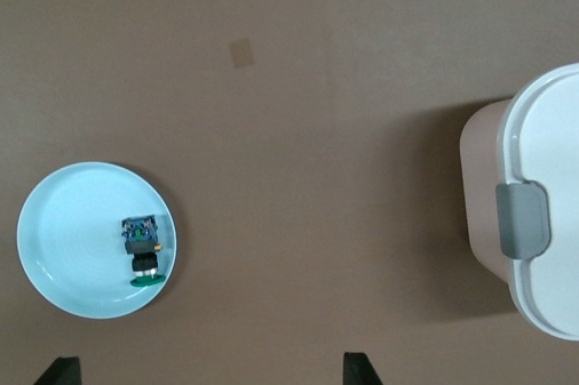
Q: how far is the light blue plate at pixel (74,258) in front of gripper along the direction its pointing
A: About 36.0 cm.
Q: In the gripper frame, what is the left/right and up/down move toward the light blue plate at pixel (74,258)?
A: Left: 19.0 cm, down: 4.6 cm.
